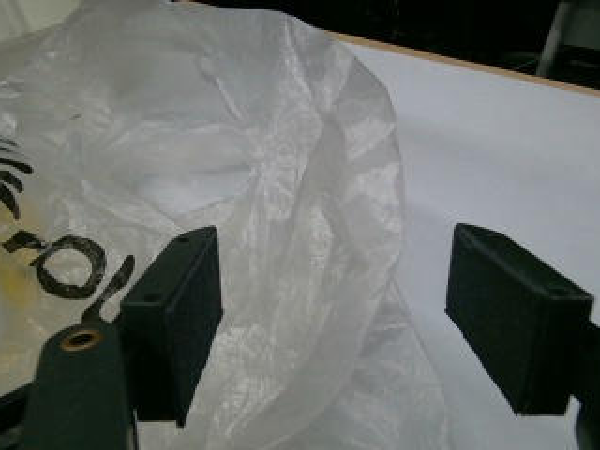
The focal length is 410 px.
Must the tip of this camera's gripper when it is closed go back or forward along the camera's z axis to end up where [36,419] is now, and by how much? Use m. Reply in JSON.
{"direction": "back", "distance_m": 0.063}

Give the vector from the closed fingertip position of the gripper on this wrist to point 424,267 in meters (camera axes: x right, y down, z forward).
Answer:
(0.059, 0.017, 0.111)

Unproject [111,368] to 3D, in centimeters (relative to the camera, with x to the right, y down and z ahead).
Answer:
(-2.6, 2.0, 5.7)

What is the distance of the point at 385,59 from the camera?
1.371 feet

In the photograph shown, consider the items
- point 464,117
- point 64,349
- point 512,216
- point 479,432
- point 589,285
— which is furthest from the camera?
point 464,117

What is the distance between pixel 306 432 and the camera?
0.537ft

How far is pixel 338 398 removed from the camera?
0.172 m

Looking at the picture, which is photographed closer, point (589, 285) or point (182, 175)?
point (589, 285)

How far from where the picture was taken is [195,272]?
0.266ft

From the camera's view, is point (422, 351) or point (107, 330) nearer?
point (107, 330)

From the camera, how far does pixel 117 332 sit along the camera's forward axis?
0.065m

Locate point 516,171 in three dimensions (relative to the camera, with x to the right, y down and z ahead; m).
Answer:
(0.148, -0.037, 0.277)

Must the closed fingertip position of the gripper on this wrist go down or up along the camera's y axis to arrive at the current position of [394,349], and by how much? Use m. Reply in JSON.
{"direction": "down", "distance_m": 0.051}

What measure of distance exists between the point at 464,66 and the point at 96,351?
16.77 inches

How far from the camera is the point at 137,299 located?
0.224 feet

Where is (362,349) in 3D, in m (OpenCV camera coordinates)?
(0.029, 0.057, 0.187)

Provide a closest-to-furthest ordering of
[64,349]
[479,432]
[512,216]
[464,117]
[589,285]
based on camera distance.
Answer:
[64,349] → [479,432] → [589,285] → [512,216] → [464,117]

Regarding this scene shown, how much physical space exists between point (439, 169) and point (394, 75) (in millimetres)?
149

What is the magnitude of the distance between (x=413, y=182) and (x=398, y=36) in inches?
71.17

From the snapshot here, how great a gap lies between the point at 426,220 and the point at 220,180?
0.135 m

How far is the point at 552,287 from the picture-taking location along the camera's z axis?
65 millimetres

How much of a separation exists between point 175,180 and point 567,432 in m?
0.245

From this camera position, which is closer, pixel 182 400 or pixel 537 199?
pixel 182 400

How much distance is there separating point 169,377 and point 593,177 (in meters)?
0.300

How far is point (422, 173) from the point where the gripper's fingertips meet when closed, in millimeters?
189

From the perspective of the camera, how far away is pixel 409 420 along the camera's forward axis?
165mm

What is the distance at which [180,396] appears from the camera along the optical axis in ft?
0.234
